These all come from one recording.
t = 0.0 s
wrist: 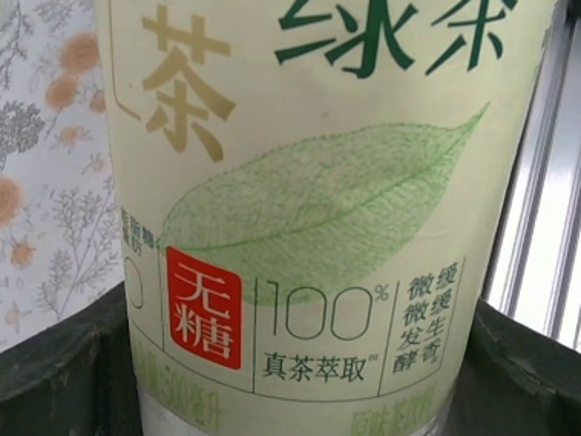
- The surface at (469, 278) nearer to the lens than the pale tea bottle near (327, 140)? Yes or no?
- No
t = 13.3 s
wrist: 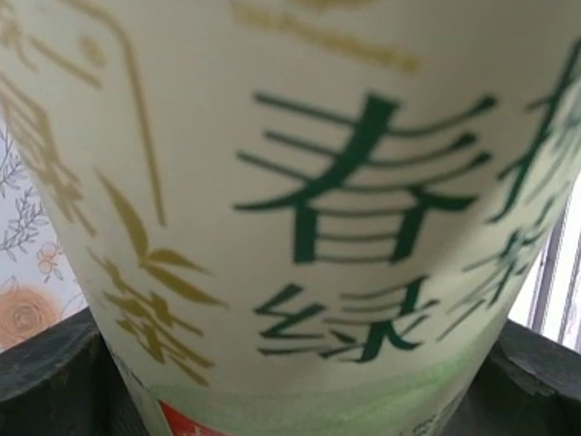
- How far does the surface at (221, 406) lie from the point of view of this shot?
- About 7.9 cm
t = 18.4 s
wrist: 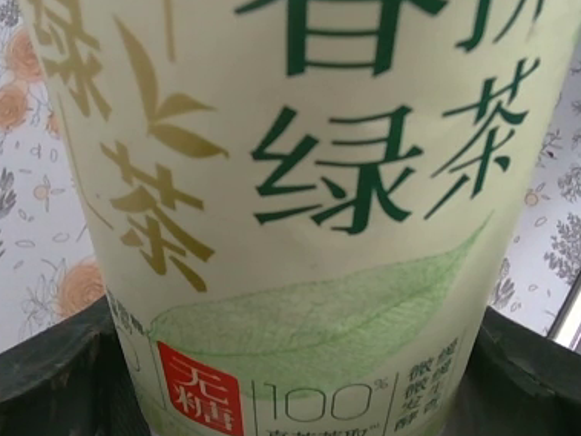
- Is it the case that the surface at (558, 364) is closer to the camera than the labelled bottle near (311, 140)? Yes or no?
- No
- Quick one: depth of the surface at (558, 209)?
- About 36.4 cm
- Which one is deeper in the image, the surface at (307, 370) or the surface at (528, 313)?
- The surface at (528, 313)
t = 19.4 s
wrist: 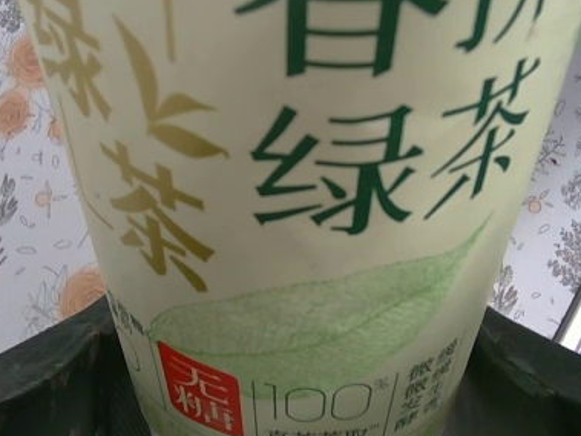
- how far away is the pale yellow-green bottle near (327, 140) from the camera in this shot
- About 5.4 cm
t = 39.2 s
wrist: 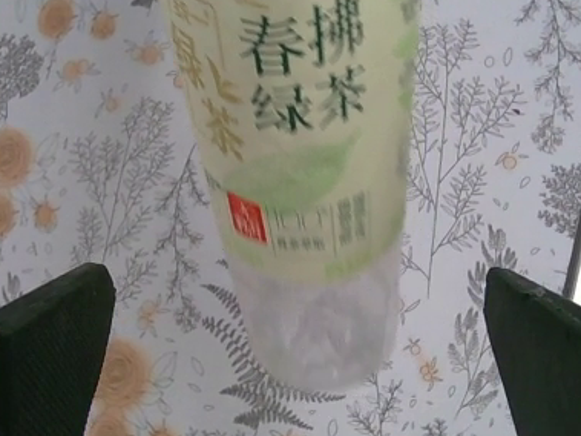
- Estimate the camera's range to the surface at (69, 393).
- About 12.4 cm
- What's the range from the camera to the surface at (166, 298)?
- About 39.3 cm
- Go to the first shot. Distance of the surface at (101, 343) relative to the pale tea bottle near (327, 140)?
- About 5.3 cm
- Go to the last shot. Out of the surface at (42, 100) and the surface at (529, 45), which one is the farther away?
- The surface at (42, 100)
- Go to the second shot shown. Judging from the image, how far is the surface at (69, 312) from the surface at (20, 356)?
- About 29.7 cm
